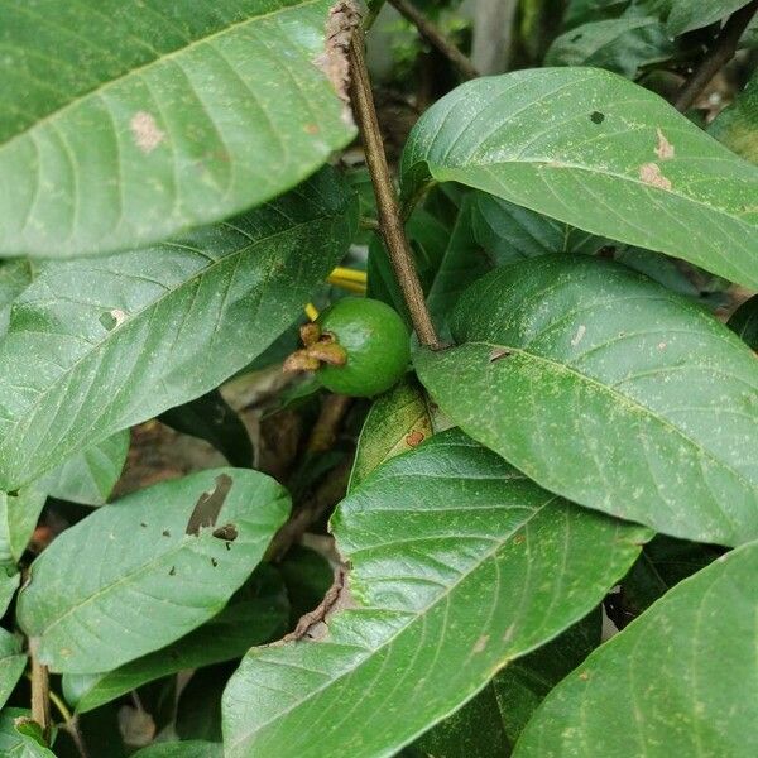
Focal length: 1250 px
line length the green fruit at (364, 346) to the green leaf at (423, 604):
7.9 cm.
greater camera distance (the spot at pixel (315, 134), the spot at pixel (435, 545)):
The spot at pixel (435, 545).
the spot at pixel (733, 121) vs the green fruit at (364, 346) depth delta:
7.0 cm.
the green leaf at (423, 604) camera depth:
32.7 cm.
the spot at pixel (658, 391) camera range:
32.4 cm.
